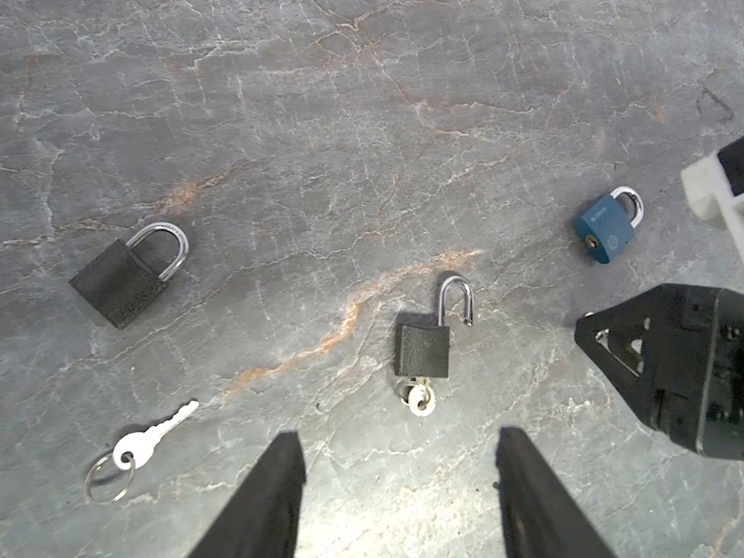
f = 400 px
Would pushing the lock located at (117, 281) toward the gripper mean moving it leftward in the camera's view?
no

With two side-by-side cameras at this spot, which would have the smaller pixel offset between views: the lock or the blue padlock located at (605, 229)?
the blue padlock

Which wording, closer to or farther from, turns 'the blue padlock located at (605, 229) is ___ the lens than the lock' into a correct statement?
farther from

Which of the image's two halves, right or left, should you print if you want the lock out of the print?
right

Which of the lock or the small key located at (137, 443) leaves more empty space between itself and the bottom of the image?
the lock

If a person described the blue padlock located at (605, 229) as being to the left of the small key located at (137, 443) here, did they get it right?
no

